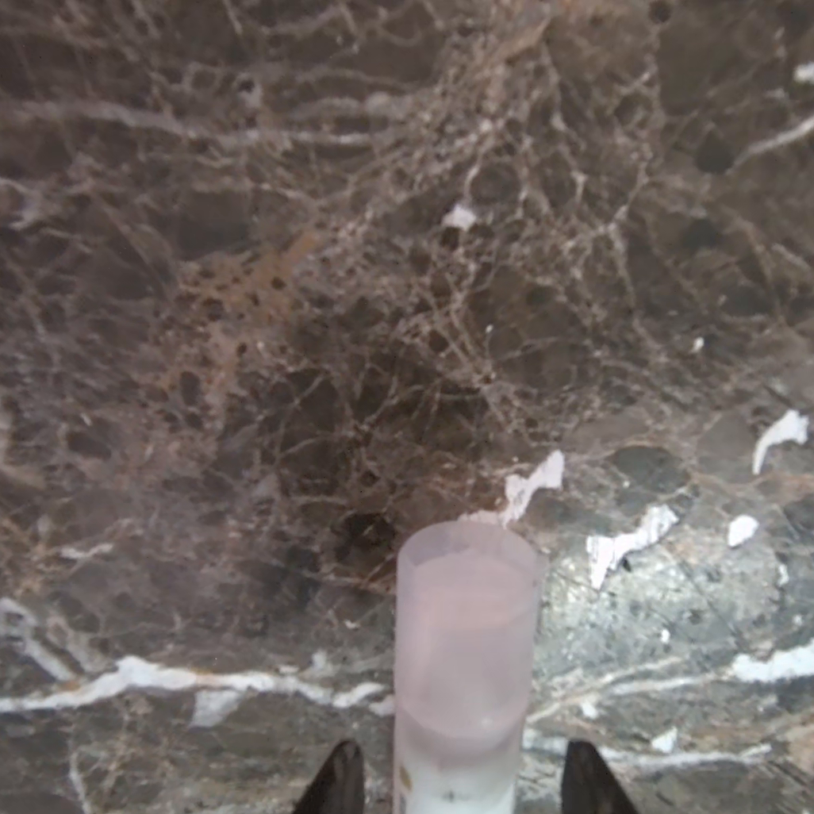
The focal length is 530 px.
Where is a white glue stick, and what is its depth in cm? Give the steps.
Position in the image: (452, 754)
Endpoints: (395, 731), (521, 734)
Size in pixels = √((521 - 395)² + (734 - 731)²) = 126 px
Actual size ≈ 2.2 cm
Depth = focal length × actual size / size in pixels = 530 × 2.2 / 126 = 9.3 cm
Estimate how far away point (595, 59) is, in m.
0.08
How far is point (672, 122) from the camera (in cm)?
8.4
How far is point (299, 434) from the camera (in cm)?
9.8
